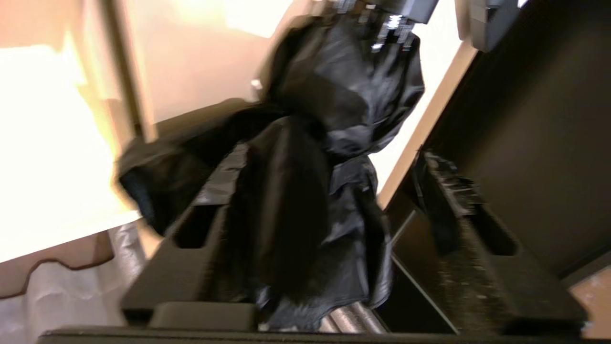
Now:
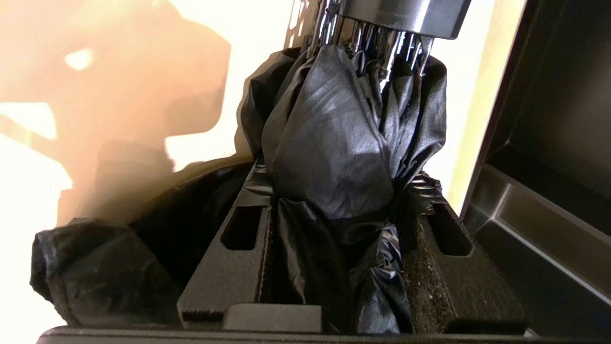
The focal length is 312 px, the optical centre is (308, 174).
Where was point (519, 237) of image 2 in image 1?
[401, 270]
